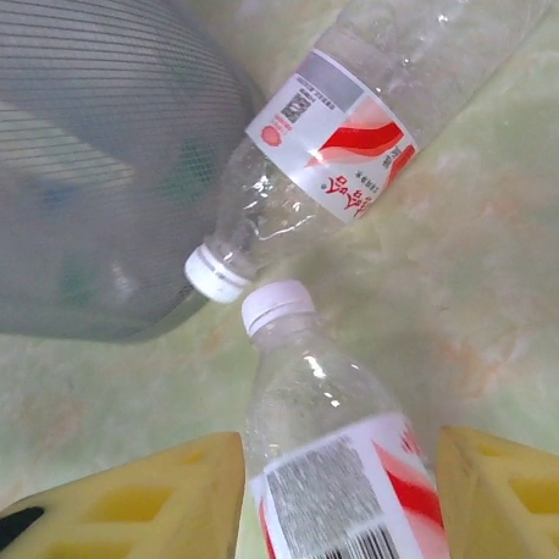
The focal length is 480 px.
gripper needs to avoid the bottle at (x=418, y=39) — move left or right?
left
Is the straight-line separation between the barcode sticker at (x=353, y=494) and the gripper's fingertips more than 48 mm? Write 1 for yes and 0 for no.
1
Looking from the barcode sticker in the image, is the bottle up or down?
up
